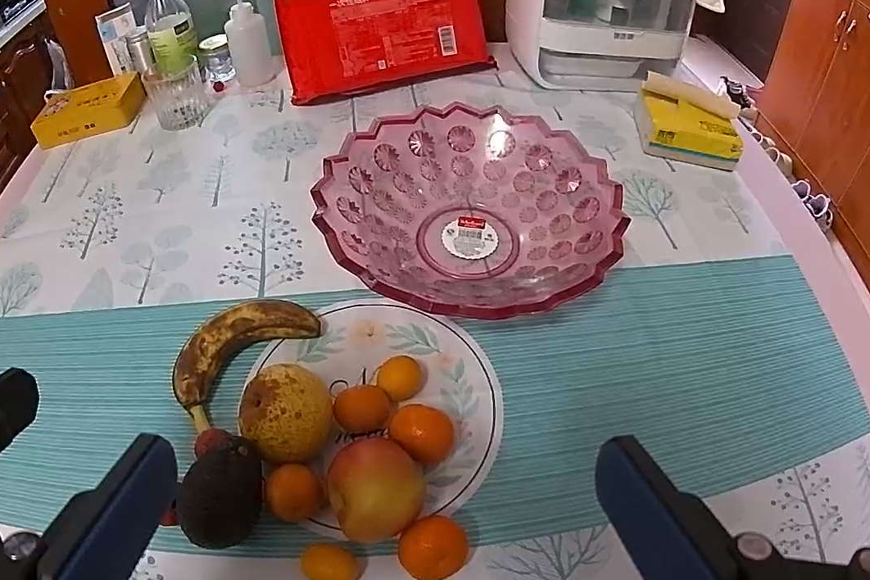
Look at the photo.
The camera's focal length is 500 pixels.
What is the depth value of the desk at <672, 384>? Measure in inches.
I'd estimate 14.4 inches.
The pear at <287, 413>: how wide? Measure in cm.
I'd estimate 6.6 centimeters.
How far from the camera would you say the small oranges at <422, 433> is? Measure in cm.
Close to 32.2 centimeters.
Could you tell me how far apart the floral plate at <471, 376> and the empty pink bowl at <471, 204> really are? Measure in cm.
19.4 centimeters
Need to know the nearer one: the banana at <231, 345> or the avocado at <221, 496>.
The avocado, by the look of it.
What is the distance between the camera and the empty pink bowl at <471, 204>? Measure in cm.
I'd say 50.2 centimeters.
